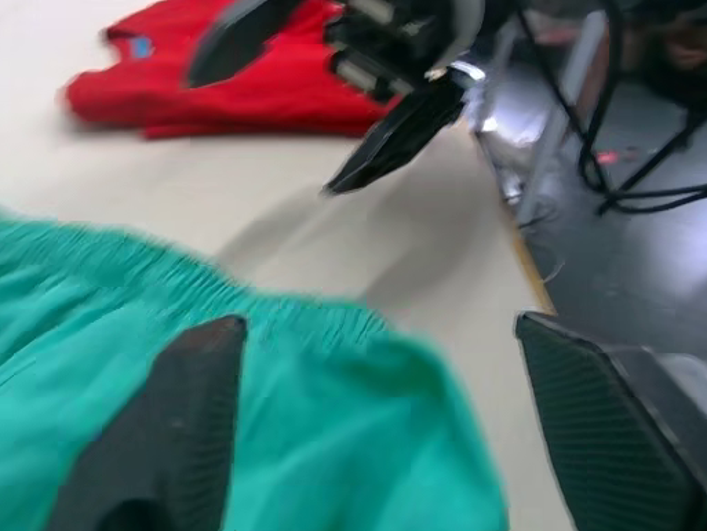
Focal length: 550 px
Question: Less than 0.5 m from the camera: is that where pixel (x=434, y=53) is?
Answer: yes

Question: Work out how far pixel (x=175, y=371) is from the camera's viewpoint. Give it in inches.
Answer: approximately 2.7 in

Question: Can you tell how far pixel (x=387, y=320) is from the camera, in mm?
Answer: approximately 232 mm

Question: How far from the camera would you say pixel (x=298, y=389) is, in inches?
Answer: approximately 7.4 in

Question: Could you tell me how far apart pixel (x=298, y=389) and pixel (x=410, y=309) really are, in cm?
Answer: approximately 7.1 cm

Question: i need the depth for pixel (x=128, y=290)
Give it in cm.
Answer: approximately 22.6 cm

